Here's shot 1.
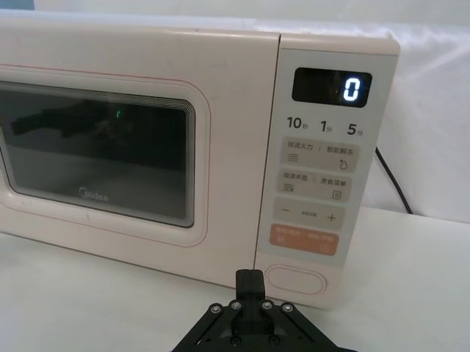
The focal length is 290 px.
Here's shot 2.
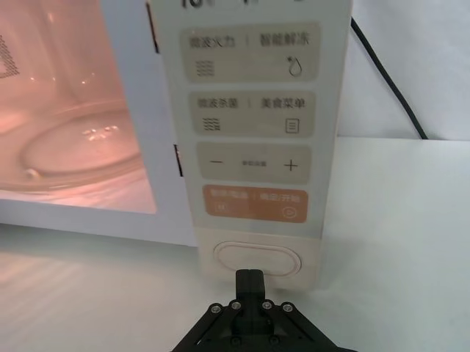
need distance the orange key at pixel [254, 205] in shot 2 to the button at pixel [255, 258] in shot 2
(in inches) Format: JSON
{"result_in": 1.7}
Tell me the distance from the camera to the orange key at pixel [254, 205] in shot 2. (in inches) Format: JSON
{"result_in": 6.4}
